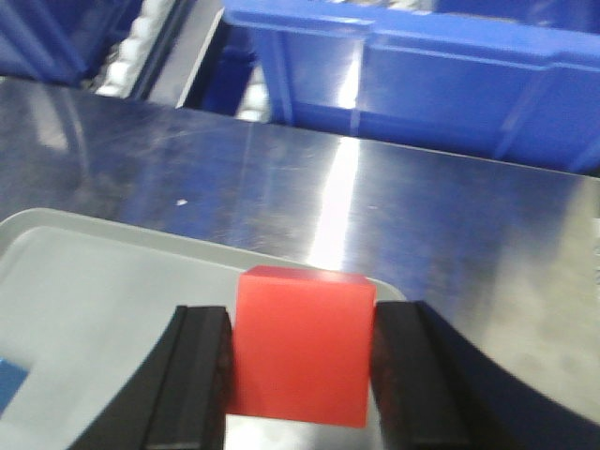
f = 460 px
Operator: Tell me how far into the scene point column 104, row 222 sits, measured from the camera.
Robot: 15 inches
Operator: Report the depth value at point column 91, row 432.
Robot: 3 inches
Operator: Tell me: point column 331, row 104 or point column 142, row 56, which is nearer the camera?
Robot: point column 331, row 104
Operator: If I'm looking through this camera, how far away is point column 270, row 67?
Robot: 16 inches
Operator: Find the distance between point column 276, row 157 and the camera.
Robot: 17 inches
Operator: Find the distance between point column 142, row 56 and point column 91, row 432.
Robot: 23 inches
Operator: Depth estimate for point column 468, row 124, please.
Robot: 16 inches
